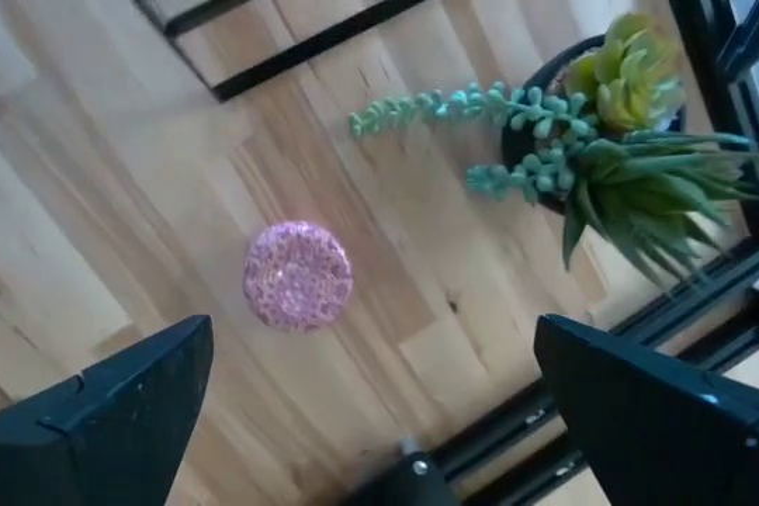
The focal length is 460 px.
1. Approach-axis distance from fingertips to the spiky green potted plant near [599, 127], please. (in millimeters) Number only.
145
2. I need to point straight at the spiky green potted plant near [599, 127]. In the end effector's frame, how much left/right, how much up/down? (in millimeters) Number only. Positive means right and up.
[122, 34]
